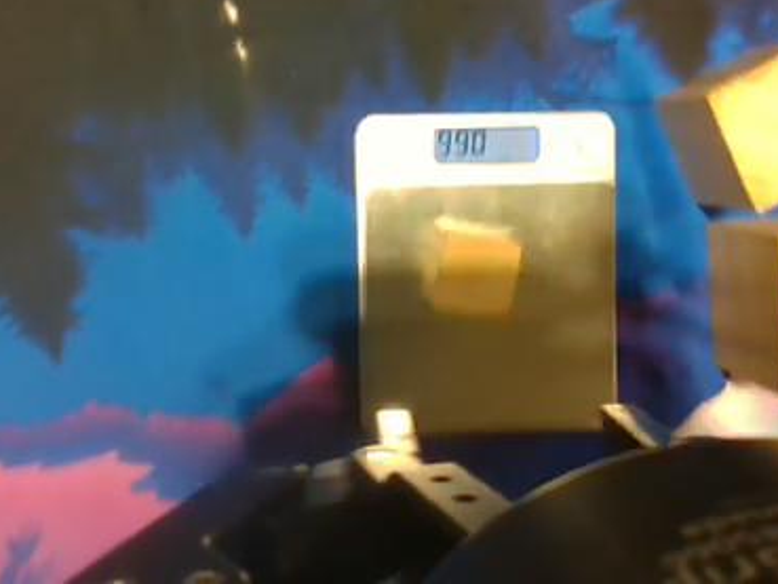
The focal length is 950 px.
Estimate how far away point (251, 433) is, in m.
0.389
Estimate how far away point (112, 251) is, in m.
0.379
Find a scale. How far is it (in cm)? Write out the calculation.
Location: (485, 184)
Edges: (484, 115), (488, 431)
Size in the image = √((488 − 484)² + (431 − 115)²) = 316 px
Real size ≈ 12.8 cm
Distance = focal length × real size ÷ size in the image = 950 × 12.8 ÷ 316 = 38.5 cm
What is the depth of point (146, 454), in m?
0.385
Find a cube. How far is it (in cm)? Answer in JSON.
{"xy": [757, 121], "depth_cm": 35.0}
